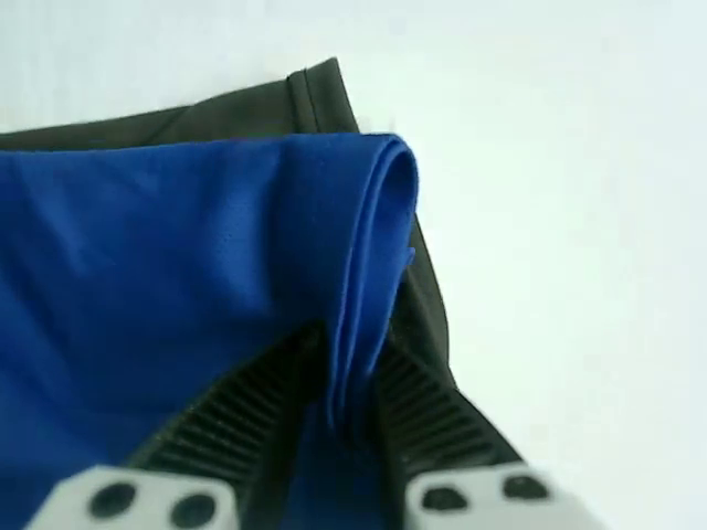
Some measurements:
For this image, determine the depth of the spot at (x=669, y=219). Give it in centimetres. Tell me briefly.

The estimated depth of the spot at (x=669, y=219) from the camera is 22.5 centimetres.

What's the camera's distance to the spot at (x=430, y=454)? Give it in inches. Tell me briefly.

The depth of the spot at (x=430, y=454) is 3.4 inches.

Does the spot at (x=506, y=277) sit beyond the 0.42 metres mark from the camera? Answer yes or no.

No

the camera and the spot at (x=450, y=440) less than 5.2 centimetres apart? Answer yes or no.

No

